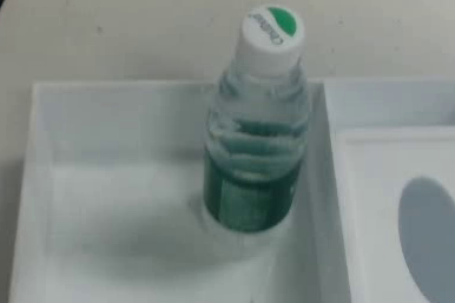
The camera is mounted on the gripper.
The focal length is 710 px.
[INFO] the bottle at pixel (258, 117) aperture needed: 5.9 cm
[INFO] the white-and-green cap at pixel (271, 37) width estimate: 3.4 cm
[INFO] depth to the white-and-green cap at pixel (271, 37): 37.1 cm
